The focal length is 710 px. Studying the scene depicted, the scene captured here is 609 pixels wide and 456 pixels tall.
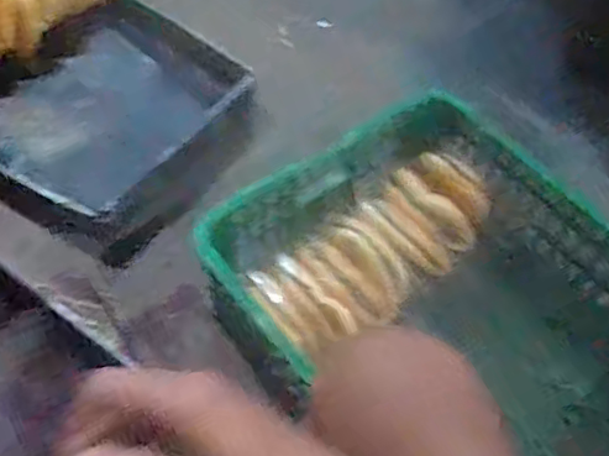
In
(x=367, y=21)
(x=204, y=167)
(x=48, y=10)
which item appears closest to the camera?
(x=204, y=167)

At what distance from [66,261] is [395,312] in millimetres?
449

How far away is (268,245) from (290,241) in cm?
2.9

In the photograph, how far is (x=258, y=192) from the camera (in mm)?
894

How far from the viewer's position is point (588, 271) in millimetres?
899

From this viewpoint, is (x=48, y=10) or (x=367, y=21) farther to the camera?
(x=367, y=21)

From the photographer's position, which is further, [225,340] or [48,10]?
[48,10]

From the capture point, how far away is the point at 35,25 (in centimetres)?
113.8

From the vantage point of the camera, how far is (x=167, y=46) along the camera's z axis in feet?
3.781

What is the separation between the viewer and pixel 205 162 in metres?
1.001

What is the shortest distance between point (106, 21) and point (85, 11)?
0.127ft

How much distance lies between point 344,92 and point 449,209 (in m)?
0.781

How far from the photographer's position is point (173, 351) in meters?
0.861

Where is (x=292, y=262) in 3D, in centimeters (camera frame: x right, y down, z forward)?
(-1.5, 4.3, 88.8)

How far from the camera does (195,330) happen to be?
896 millimetres

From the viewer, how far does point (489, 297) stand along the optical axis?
0.945m

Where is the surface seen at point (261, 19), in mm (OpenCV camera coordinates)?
(-115, -558, 1887)

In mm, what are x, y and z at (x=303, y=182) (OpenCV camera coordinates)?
(-2, -58, 908)

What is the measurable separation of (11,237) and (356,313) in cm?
47.6

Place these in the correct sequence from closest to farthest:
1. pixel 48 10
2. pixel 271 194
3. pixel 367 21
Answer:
1. pixel 271 194
2. pixel 48 10
3. pixel 367 21

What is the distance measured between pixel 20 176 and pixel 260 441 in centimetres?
77.2

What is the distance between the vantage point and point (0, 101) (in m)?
1.118

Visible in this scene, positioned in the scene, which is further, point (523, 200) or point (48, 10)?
point (48, 10)
